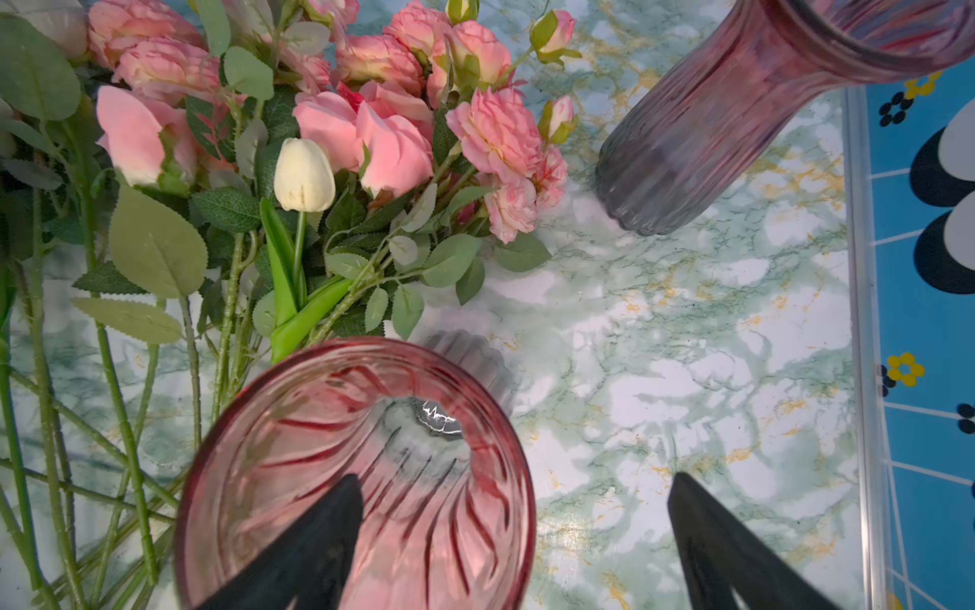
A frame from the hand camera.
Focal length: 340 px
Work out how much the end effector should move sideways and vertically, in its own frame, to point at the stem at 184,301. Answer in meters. It's 0.230 m to the left and 0.021 m down in the gripper's frame.
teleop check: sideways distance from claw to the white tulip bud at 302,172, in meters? Around 0.133 m to the left.
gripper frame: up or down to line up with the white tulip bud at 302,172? Go up.
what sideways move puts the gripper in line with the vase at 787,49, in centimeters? 11.3 cm to the right, more or less.
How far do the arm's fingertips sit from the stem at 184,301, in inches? About 10.8 in from the stem at 184,301.
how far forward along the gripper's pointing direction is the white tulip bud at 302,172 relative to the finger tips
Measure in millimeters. It's 165 mm.
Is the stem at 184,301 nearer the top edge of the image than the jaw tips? Yes.
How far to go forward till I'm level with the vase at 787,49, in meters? 0.105 m in the pointing direction.
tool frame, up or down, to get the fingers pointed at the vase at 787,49 Move the gripper up.
